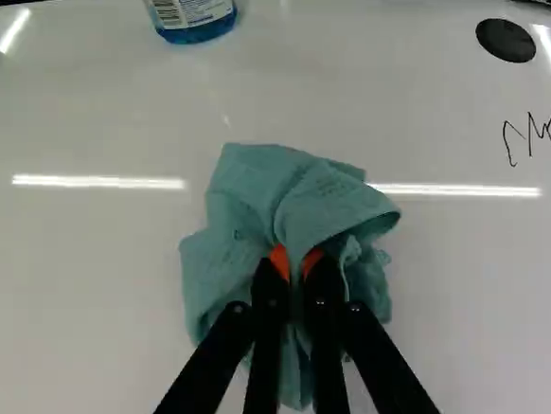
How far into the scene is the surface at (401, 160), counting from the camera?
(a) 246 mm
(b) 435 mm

(a)

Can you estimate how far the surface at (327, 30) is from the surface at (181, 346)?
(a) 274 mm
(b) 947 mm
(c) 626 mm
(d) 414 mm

(d)

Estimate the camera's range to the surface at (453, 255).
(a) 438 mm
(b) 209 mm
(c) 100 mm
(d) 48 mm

(b)

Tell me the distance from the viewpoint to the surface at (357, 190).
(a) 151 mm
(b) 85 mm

(a)

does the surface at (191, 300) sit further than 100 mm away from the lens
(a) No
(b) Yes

(b)

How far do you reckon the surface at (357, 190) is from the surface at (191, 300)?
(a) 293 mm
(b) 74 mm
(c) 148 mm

(c)

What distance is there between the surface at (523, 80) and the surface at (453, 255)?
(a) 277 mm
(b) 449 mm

(a)

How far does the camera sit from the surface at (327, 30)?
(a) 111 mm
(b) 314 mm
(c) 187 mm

(b)

